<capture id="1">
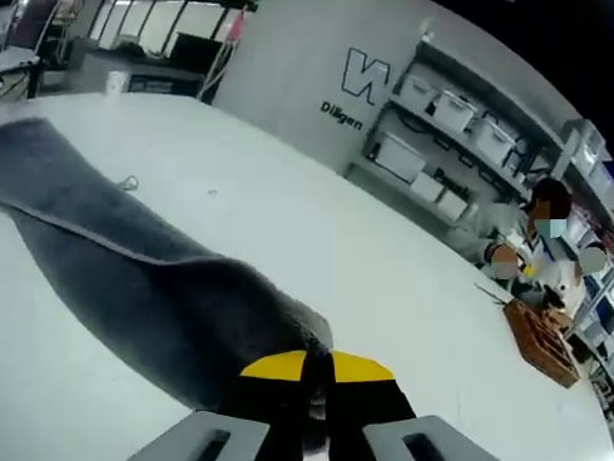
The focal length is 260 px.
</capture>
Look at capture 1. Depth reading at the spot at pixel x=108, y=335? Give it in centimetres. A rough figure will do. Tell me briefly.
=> The spot at pixel x=108, y=335 sits 16 cm from the camera.
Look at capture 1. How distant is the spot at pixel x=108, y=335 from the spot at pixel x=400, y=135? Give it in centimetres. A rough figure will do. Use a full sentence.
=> The real-world distance between the spot at pixel x=400, y=135 and the spot at pixel x=108, y=335 is approximately 258 cm.
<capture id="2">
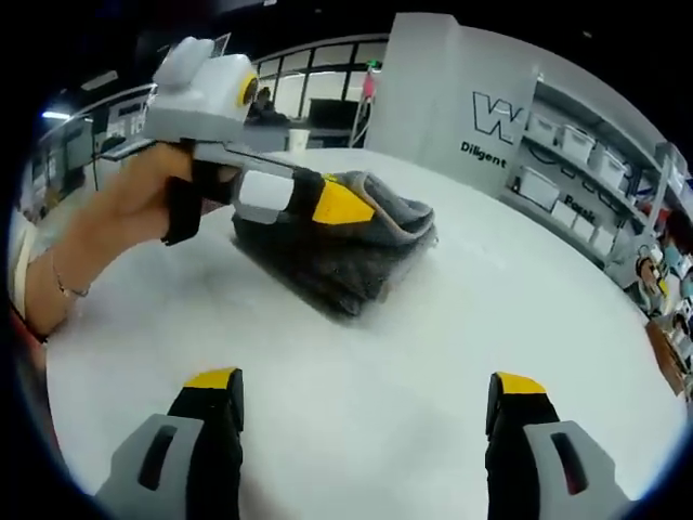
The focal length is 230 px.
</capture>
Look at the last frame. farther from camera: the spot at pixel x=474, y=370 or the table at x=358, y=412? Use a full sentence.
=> For the spot at pixel x=474, y=370 versus the table at x=358, y=412, the deeper object is the spot at pixel x=474, y=370.
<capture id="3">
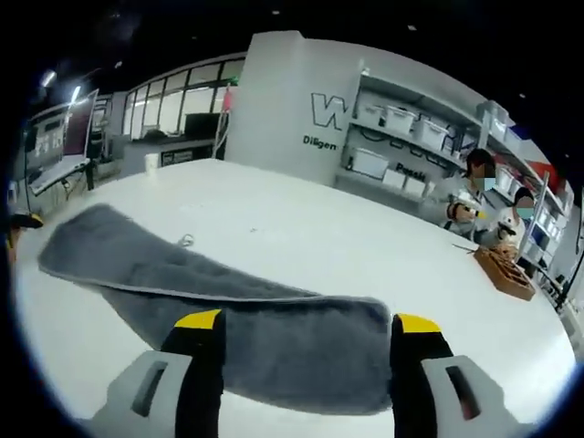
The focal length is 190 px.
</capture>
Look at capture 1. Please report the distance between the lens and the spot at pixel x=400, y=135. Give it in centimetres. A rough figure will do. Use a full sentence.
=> The z-distance from the camera to the spot at pixel x=400, y=135 is 230 cm.
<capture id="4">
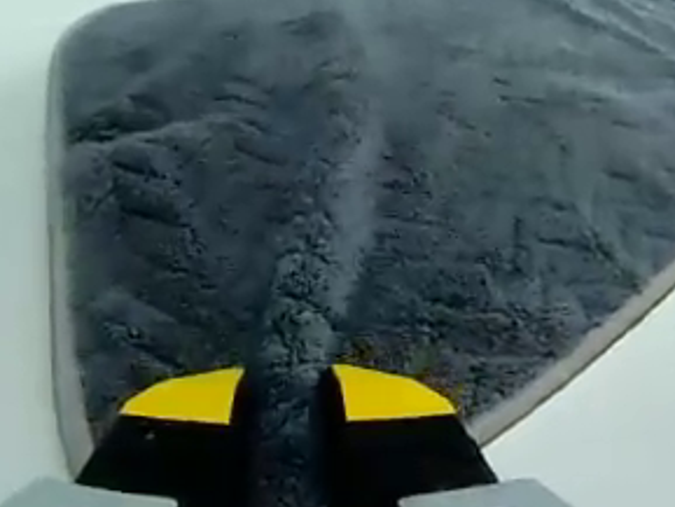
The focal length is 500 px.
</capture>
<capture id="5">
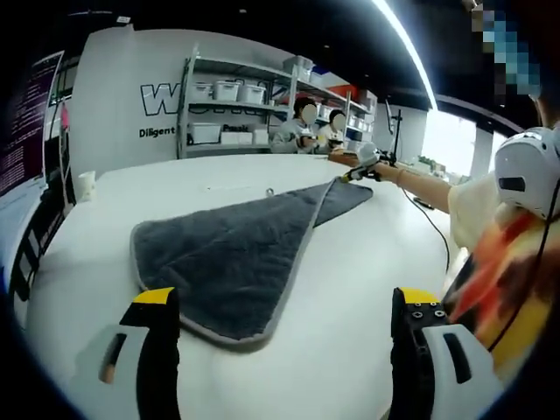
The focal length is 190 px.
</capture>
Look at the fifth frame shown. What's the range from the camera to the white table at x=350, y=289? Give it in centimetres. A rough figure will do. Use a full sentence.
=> From the lens, the white table at x=350, y=289 is about 23 cm away.
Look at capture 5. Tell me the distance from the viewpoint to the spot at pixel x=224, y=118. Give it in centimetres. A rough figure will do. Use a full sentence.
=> Along the camera's viewing axis, the spot at pixel x=224, y=118 is 250 cm out.
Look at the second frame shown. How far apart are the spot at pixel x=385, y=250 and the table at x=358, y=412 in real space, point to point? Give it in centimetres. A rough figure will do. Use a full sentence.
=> As the crow flies, the spot at pixel x=385, y=250 to the table at x=358, y=412 is 12 cm.
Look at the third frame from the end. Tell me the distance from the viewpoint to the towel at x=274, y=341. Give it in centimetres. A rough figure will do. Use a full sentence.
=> The z-distance from the camera to the towel at x=274, y=341 is 19 cm.
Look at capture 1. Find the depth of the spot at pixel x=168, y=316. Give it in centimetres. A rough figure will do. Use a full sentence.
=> From where the picture was taken, the spot at pixel x=168, y=316 is about 19 cm away.
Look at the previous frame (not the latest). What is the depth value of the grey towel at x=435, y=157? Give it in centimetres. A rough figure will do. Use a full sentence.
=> The camera sees the grey towel at x=435, y=157 at a depth of 19 cm.
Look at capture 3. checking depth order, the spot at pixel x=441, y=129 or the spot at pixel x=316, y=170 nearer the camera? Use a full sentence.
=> Out of the spot at pixel x=441, y=129 and the spot at pixel x=316, y=170, closest to the camera is the spot at pixel x=441, y=129.
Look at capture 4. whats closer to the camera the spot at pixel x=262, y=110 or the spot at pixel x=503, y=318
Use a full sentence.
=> From the camera's viewpoint, the closer of the spot at pixel x=262, y=110 and the spot at pixel x=503, y=318 is the spot at pixel x=503, y=318.
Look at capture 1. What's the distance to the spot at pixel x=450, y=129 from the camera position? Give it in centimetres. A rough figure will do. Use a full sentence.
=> The camera depth at the spot at pixel x=450, y=129 is 160 cm.
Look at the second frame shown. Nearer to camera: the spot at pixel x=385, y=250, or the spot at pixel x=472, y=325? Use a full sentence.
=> Between the spot at pixel x=472, y=325 and the spot at pixel x=385, y=250, the nearer to the camera turns out to be the spot at pixel x=385, y=250.
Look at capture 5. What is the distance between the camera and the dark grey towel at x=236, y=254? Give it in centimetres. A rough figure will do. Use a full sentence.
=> The dark grey towel at x=236, y=254 appears at a camera distance of 25 cm.
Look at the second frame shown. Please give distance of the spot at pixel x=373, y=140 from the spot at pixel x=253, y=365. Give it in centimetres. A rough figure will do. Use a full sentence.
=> The 3D distance between the spot at pixel x=373, y=140 and the spot at pixel x=253, y=365 comes to 287 cm.
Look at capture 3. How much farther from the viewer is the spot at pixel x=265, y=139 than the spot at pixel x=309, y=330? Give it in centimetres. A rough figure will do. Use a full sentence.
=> The camera's distance to the spot at pixel x=265, y=139 is greater than its distance to the spot at pixel x=309, y=330 by 230 cm.
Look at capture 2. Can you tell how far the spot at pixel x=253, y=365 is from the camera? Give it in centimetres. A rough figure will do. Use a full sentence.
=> Seen from the camera, the spot at pixel x=253, y=365 lies at a depth of 14 cm.
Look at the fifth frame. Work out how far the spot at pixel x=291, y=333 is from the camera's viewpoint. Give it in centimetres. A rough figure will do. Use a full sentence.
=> As far as I can tell, the spot at pixel x=291, y=333 is 16 cm from the camera.
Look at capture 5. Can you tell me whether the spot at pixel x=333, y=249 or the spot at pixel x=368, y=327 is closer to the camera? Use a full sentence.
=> Comparing how far the spot at pixel x=333, y=249 and the spot at pixel x=368, y=327 are from the camera, the nearer is the spot at pixel x=368, y=327.
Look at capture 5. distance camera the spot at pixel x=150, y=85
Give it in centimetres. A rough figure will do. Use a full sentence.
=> The range from the camera to the spot at pixel x=150, y=85 is 156 cm.
